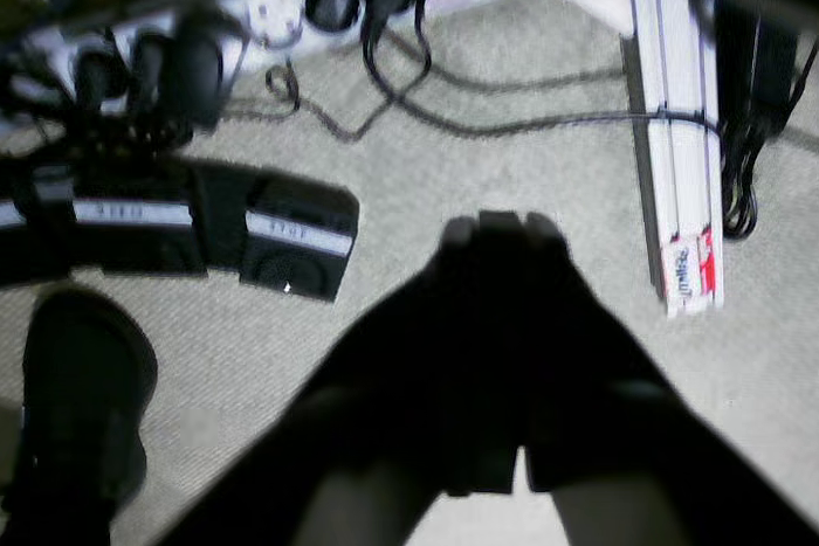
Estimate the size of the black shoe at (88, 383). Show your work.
Physical size ≈ 18.5 cm
Opposite edges: (72, 502), (101, 296)
Size in pixels = √((101 - 72)² + (502 - 296)²) = 208 px
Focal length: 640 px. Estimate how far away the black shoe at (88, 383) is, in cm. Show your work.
Distance = focal length · physical size / size in pixels = 640 · 18.5 / 208 = 56.9 cm
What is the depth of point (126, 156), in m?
0.486
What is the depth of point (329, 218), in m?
0.529
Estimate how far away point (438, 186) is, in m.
0.556
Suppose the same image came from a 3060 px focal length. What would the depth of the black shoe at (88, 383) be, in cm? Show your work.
Distance = focal length · physical size / size in pixels = 3060 · 18.5 / 208 = 272.2 cm
